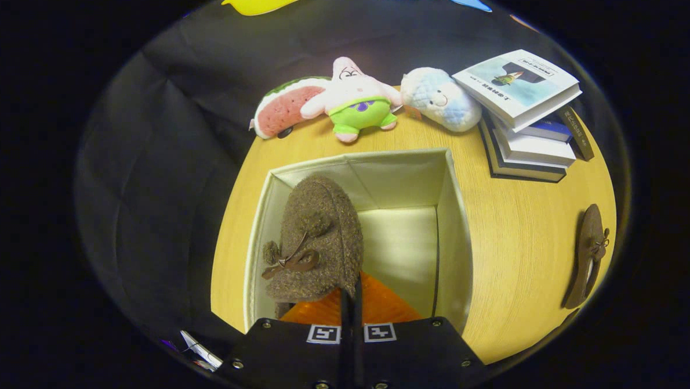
I'd like the distance from the camera to the point at (512, 218). Tell me briefly.
=> Roughly 8.7 inches from the viewpoint.
In this image, is the point at (473, 212) over 7.5 inches away from the camera? Yes or no?
=> Yes.
Checking: how far is the point at (319, 288) from the point at (387, 245)? Tell me briefly.
=> ~7.7 inches
Estimate the camera's range to the point at (428, 195). Tell me briefly.
=> 9.2 inches, roughly.
For this image, determine the depth of the point at (387, 245). Tell me briefly.
=> 11.0 inches from the camera.
If I'm looking through this camera, how far away is the point at (431, 278)? Tell me briefly.
=> The depth is 9.0 inches.
What is the distance between the camera and the point at (319, 288)? Tell me briefly.
=> Around 4.1 inches.
Camera-to-point at (427, 141) range? Tell me briefly.
=> 13.5 inches from the camera.
